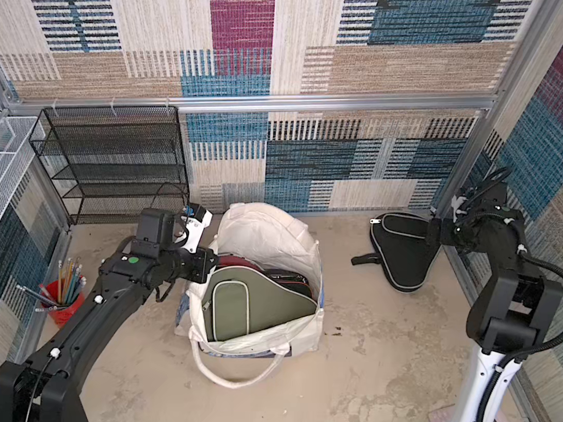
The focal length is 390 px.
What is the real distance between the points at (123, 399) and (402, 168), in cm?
98.2
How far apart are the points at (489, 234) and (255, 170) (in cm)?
62.8
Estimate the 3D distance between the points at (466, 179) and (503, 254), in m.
0.561
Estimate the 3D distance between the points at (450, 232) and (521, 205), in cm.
16.7
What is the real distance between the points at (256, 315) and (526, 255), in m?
0.510
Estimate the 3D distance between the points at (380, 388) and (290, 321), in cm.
29.2
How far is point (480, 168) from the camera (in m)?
1.065
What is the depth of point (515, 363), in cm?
61.3
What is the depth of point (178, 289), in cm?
74.6
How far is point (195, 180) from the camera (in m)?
1.170
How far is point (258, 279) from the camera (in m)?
0.876
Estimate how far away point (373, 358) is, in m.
0.935
